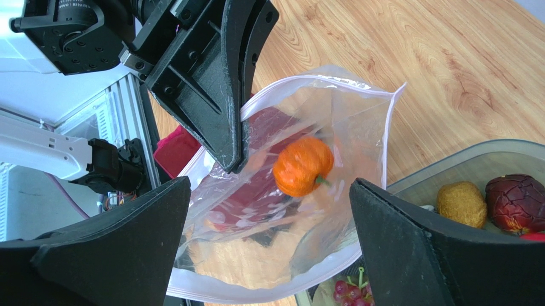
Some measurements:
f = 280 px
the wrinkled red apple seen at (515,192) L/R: Right.
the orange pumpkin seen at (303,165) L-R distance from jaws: 2.3 cm to the right.
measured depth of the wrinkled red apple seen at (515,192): 32.4 cm.
